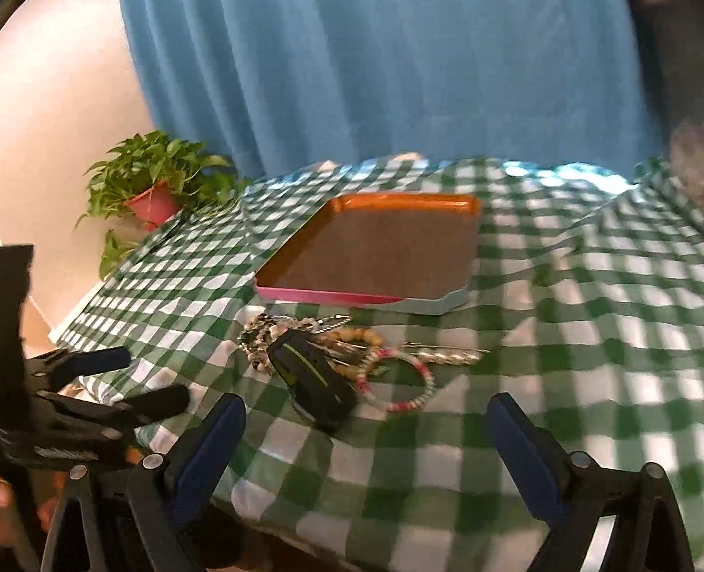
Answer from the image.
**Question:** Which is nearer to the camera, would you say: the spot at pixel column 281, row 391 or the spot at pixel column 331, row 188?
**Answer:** spot at pixel column 281, row 391

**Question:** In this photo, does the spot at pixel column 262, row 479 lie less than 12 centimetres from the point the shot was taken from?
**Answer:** No

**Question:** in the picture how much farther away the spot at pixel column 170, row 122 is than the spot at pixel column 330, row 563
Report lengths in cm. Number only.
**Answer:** 60.8

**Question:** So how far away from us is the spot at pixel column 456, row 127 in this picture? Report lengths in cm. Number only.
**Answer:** 50.2

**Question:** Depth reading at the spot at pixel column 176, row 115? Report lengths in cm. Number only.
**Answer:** 69.2

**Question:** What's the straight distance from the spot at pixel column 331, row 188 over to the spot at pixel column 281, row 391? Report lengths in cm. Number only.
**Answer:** 46.9

